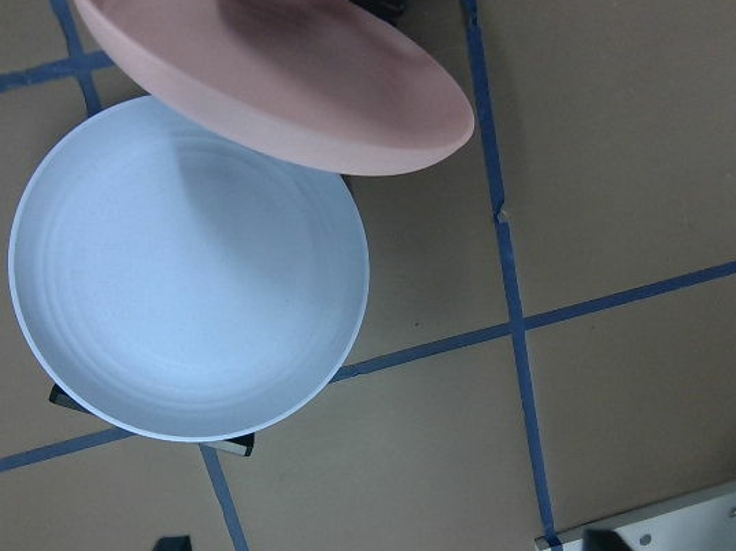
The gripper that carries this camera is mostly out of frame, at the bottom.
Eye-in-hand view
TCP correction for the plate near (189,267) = Left 105 millimeters; up 64 millimeters
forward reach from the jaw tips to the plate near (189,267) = 251 millimeters
